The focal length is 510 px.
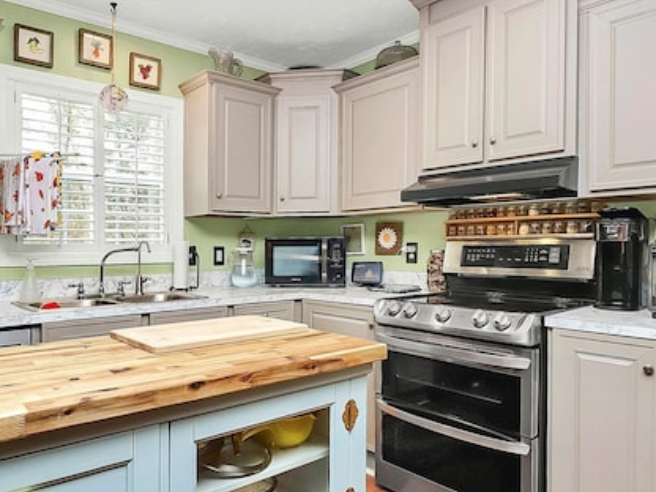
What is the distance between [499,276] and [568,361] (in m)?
0.77

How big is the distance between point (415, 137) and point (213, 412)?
7.62 ft

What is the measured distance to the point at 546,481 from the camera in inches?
83.2

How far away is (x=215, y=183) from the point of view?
327 centimetres

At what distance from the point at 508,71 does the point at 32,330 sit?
2.48 m

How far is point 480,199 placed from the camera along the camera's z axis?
275 centimetres

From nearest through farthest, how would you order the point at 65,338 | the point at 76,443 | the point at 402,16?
1. the point at 76,443
2. the point at 65,338
3. the point at 402,16

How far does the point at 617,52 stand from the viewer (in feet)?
7.35

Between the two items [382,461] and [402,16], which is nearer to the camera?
[382,461]

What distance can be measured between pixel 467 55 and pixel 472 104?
251 millimetres

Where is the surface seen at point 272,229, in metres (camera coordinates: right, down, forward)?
(-0.44, -0.13, 3.98)

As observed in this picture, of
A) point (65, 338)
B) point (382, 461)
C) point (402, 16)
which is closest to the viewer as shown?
point (65, 338)

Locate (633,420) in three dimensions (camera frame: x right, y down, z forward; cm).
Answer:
(109, 63, 192)

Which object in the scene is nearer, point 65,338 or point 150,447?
point 150,447

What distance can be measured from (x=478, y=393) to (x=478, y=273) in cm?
79

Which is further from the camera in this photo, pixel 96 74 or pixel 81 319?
pixel 96 74

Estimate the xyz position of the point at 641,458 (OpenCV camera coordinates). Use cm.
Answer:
(111, 76, 190)

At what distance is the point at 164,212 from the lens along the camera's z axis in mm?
3391

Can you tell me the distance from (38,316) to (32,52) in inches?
62.4

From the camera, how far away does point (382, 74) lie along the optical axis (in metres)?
3.23

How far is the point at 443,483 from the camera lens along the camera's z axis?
2352mm

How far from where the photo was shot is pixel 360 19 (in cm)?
325

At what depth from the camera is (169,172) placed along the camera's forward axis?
3414 mm
